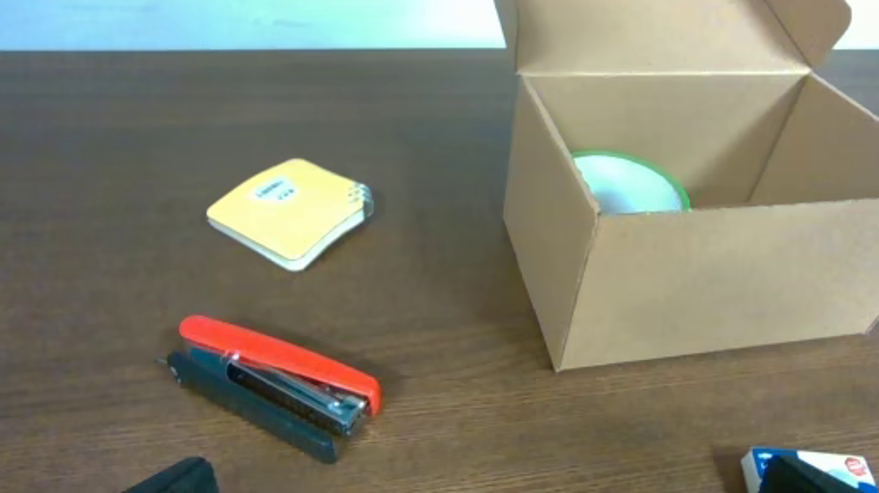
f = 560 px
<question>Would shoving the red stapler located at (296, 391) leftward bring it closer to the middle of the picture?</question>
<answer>No</answer>
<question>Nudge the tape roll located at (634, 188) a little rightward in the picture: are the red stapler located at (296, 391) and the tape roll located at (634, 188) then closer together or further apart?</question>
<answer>Further apart</answer>
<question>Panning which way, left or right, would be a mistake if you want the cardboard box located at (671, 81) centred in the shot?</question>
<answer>Left</answer>
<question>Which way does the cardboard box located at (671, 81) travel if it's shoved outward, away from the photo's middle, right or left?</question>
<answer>Right</answer>
